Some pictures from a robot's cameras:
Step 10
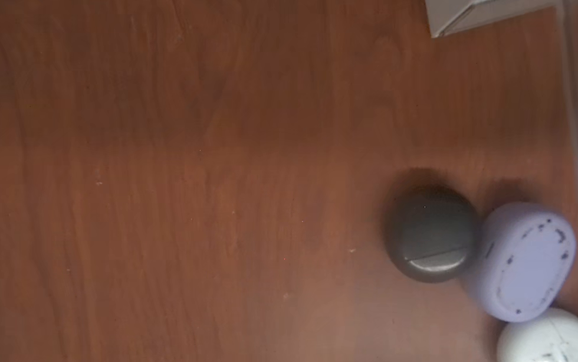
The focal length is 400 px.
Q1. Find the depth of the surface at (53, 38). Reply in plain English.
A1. Maybe 9.0 inches.

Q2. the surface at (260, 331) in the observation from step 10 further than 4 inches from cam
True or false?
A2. true

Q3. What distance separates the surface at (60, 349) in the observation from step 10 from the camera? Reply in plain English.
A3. Looks like 9.6 inches.

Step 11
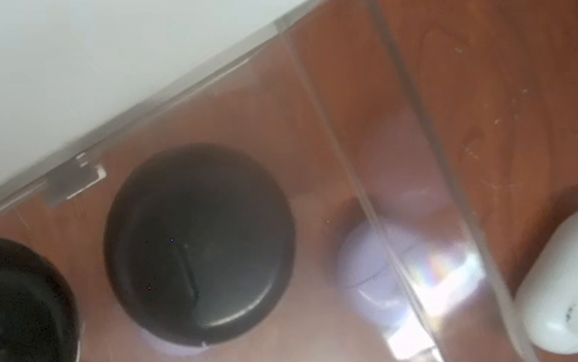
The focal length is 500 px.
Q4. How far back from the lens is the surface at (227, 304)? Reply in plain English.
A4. The camera is 4.9 inches from the surface at (227, 304).

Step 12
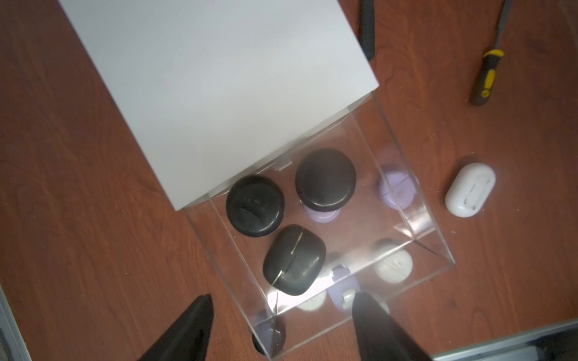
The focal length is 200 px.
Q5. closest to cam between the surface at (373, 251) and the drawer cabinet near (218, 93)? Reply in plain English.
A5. The drawer cabinet near (218, 93).

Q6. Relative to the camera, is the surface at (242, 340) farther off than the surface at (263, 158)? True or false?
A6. true

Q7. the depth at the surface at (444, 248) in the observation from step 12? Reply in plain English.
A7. I'd say 10.9 inches.

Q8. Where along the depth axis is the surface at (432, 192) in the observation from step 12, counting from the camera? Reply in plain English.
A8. 10.7 inches or so.

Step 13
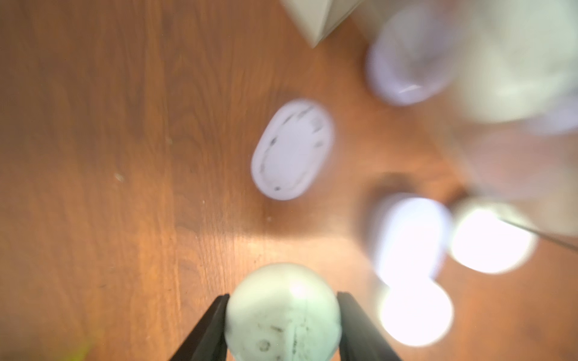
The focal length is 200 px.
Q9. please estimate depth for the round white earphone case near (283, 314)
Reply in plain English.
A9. Depth: 2.8 inches.

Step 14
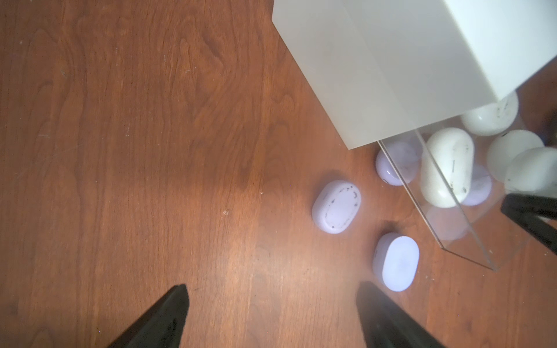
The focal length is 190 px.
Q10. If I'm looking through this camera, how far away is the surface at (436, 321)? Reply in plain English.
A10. It's roughly 9.9 inches from the lens.

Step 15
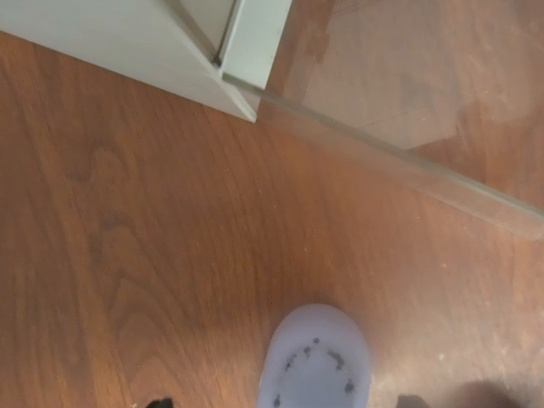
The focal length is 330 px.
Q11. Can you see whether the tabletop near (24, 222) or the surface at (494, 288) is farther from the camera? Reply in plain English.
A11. The tabletop near (24, 222) is the more distant one.

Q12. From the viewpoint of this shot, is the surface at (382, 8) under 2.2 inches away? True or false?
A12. false

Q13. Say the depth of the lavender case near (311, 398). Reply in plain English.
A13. I'd say 4.5 inches.

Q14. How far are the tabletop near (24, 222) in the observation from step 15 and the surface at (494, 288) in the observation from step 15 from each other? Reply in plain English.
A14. Approximately 8.3 inches.

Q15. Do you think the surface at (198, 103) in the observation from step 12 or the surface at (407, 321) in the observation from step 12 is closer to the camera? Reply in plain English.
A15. The surface at (198, 103) in the observation from step 12, it seems.

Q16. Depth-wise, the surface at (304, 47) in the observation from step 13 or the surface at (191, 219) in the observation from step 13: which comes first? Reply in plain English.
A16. Closer: the surface at (304, 47) in the observation from step 13

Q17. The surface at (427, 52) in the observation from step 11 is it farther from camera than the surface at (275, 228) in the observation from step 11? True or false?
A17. true

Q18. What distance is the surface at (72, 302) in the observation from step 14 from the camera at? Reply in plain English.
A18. Close to 7.9 inches.

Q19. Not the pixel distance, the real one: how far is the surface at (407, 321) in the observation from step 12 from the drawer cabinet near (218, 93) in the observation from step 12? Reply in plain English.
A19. Close to 14.3 inches.

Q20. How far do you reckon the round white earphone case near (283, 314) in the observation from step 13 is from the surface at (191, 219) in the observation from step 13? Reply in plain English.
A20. Roughly 4.2 inches.

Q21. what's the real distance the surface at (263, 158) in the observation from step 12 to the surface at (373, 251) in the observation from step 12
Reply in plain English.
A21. Straight line: 8.9 inches.

